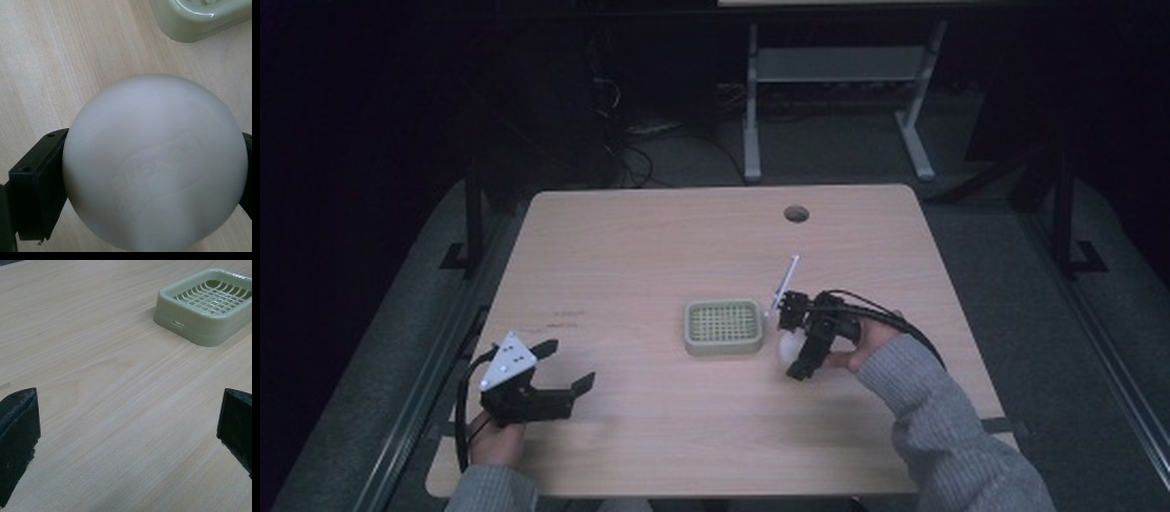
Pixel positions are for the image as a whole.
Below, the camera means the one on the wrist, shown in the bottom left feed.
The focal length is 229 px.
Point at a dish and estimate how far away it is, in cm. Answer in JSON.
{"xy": [212, 304], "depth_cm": 27.1}
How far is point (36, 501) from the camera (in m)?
0.143
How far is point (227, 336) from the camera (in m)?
0.243
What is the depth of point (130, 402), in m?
0.195
